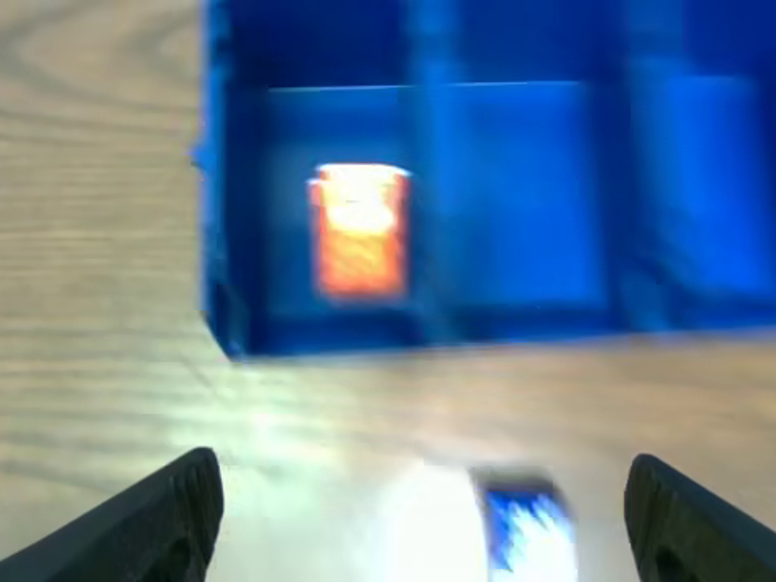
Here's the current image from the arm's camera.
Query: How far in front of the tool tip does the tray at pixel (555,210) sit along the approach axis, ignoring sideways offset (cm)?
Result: 21.9 cm.
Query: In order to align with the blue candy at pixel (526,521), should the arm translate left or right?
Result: Right.
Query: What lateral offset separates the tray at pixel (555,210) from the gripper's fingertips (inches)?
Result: Right 2.6 in.
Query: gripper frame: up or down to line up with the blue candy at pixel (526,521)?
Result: Down.
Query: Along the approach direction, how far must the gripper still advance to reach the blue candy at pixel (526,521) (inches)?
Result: 4.3 in.
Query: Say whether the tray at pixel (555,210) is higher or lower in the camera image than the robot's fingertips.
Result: Higher.
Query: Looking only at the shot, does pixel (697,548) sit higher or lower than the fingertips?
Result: Lower.
